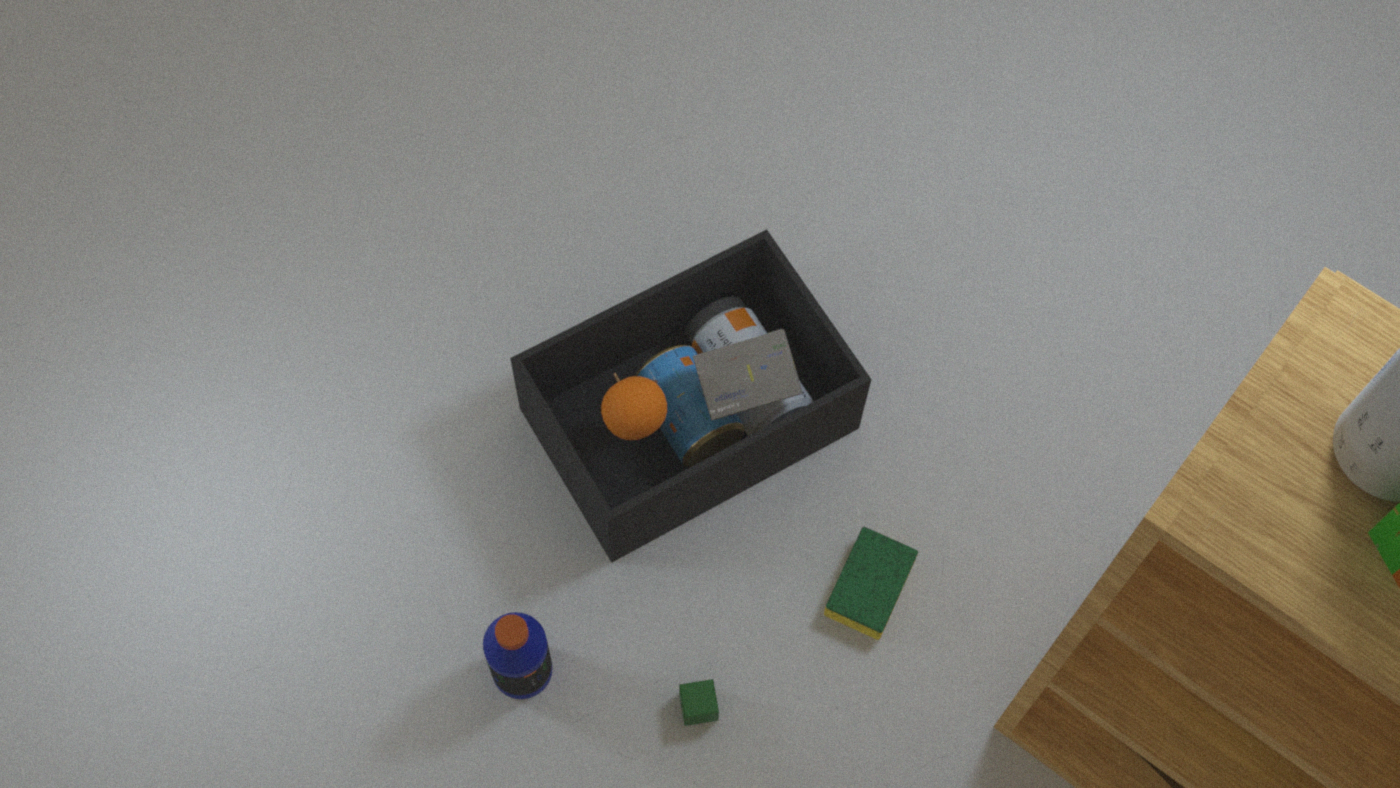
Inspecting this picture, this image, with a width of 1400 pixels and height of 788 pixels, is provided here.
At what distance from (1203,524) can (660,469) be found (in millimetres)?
728

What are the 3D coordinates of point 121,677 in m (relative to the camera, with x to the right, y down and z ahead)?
(-0.568, 0.278, 1.627)

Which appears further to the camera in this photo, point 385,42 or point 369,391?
point 385,42

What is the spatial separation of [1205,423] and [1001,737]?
16.43 inches

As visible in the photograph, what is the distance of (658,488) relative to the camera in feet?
5.23

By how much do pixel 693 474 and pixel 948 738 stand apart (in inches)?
14.12

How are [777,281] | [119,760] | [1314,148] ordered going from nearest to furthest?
[119,760]
[777,281]
[1314,148]

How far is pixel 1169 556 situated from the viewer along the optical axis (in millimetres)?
1293

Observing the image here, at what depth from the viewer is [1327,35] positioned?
6.529 ft

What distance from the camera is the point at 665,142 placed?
1.91 metres

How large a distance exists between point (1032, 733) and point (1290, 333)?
57.8cm

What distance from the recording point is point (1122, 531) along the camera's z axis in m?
1.71

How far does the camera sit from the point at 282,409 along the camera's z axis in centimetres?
175.4

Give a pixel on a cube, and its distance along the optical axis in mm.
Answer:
(698, 702), 1593 mm

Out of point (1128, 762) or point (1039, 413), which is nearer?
point (1128, 762)

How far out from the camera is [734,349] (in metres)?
1.64

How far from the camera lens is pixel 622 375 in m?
1.77

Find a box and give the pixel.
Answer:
(747, 374)

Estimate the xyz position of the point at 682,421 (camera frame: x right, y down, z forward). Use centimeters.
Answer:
(-1.8, 2.8, 168.0)
